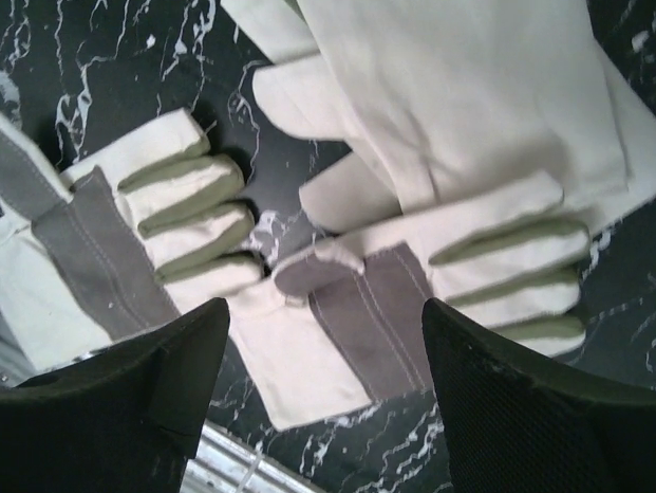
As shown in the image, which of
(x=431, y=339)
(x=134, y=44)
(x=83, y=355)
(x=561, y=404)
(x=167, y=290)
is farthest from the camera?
(x=83, y=355)

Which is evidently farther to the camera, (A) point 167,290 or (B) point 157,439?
(A) point 167,290

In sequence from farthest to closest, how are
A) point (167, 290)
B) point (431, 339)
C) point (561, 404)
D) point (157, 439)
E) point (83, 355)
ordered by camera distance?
point (83, 355), point (167, 290), point (431, 339), point (157, 439), point (561, 404)

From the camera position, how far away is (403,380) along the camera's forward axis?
0.992 ft

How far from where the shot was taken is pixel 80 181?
1.005ft

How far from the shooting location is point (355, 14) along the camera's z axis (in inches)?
8.71

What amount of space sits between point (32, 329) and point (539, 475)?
414 millimetres

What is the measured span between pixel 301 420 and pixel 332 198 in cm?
18.6

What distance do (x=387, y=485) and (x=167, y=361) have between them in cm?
32.4

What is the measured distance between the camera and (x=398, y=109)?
23.2 cm

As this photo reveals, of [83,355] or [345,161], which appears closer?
[345,161]

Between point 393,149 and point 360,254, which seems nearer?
point 393,149

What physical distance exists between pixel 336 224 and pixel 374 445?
0.625 ft

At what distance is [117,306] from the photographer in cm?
33.1

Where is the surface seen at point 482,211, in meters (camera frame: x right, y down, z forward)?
(0.086, -0.020, 0.231)

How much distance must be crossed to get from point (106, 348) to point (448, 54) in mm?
346

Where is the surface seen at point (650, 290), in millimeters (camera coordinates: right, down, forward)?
(204, 28, 257)

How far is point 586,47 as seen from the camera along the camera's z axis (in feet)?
0.699

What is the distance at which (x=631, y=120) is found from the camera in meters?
0.230

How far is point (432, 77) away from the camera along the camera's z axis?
22.5cm

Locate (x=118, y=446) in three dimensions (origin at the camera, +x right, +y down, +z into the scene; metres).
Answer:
(-0.037, 0.035, 0.072)

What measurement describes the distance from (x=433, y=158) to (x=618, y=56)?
11.1cm

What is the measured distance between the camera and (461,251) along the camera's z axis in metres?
0.251
